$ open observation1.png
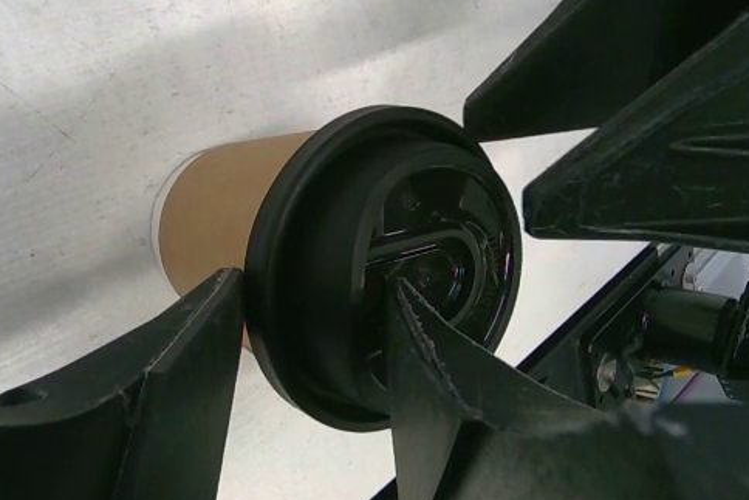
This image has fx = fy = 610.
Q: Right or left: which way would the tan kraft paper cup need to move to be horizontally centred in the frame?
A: right
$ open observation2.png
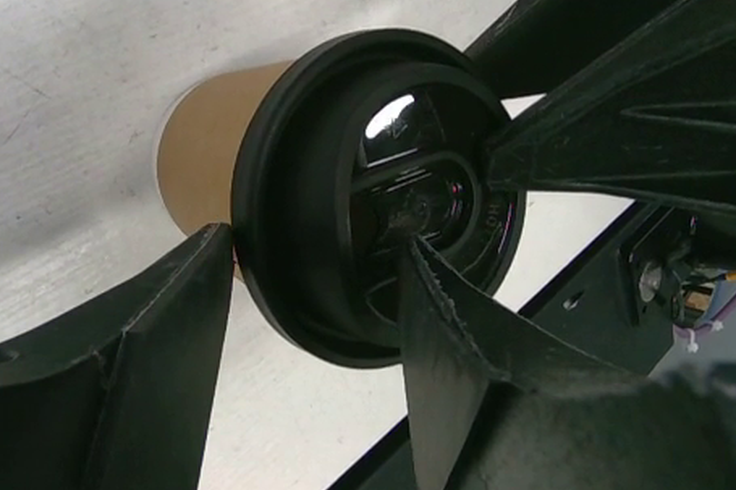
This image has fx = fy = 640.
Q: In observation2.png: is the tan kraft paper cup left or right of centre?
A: left
